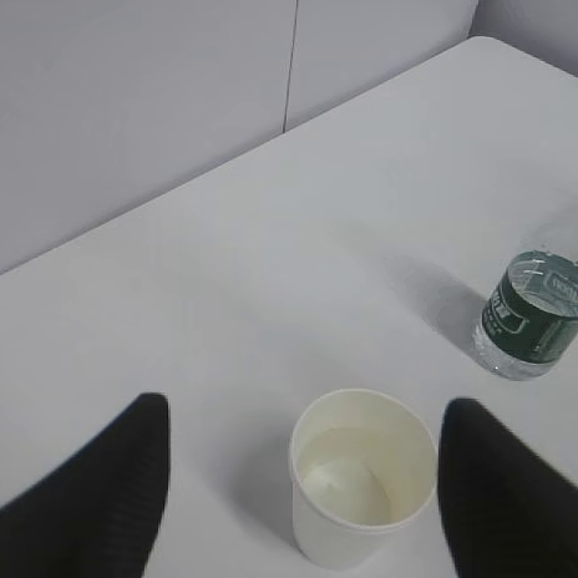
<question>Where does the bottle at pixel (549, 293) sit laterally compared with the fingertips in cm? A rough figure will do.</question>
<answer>right by 16</answer>
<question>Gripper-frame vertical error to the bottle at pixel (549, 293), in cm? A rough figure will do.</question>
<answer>down by 9</answer>
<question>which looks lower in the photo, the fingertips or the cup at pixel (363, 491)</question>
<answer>the cup at pixel (363, 491)</answer>
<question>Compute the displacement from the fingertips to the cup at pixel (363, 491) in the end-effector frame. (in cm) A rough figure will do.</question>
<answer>right by 3, then down by 19, then forward by 19</answer>
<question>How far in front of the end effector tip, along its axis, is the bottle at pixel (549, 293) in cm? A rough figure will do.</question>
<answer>27</answer>
